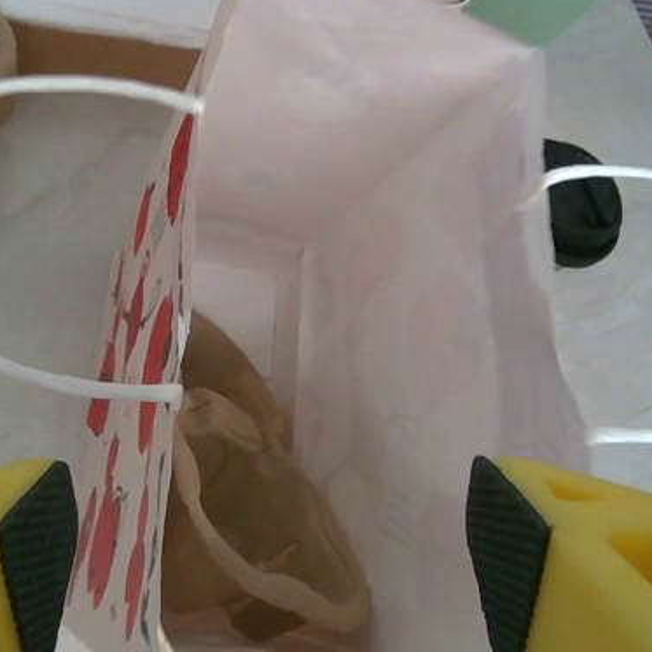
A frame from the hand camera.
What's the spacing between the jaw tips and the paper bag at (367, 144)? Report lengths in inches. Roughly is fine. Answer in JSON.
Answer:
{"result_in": 9}
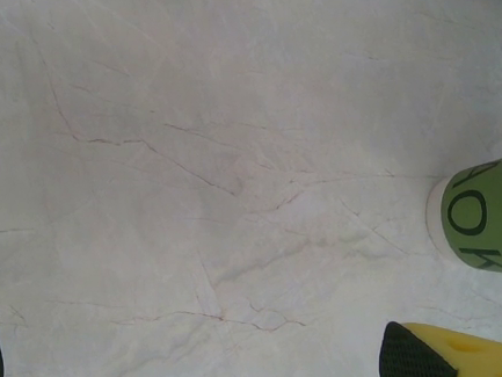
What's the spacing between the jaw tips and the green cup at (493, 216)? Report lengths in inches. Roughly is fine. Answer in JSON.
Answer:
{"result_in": 9}
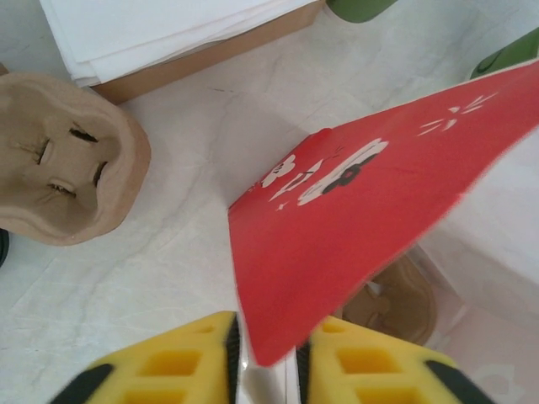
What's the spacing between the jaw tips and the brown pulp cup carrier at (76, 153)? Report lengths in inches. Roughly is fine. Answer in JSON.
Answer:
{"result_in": 9}
